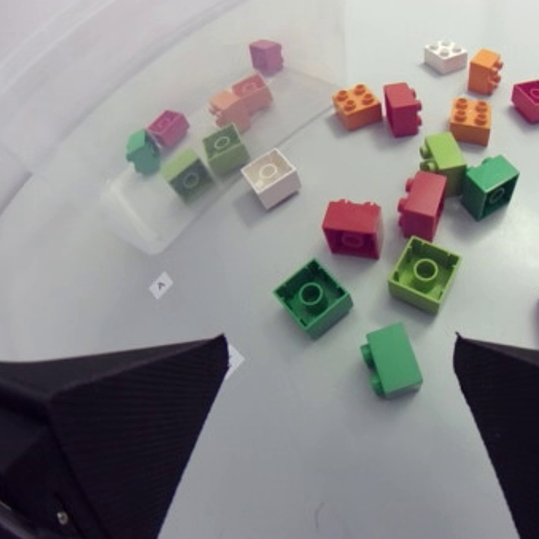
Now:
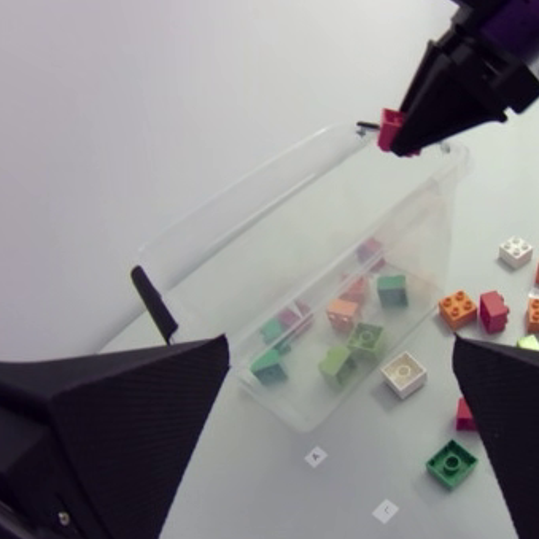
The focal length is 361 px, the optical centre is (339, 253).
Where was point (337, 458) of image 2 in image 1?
[184, 288]
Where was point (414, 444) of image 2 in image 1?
[275, 271]
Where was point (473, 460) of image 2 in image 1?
[340, 292]
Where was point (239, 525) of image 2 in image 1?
hidden
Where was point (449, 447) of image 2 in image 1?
[309, 271]
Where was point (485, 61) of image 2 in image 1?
out of view
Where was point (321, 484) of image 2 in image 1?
[162, 321]
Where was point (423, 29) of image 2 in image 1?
out of view
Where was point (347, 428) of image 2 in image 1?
[199, 248]
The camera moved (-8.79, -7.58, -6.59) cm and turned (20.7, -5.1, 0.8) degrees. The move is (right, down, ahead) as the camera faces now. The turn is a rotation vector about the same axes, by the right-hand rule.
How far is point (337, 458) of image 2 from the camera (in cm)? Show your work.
Match in image 1: (184, 288)
Lens distortion: too large to triangulate
Depth by eye: about 29.0 cm
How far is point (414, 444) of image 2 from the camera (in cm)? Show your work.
Match in image 1: (275, 271)
Lens distortion: too large to triangulate
Depth by eye: about 28.4 cm
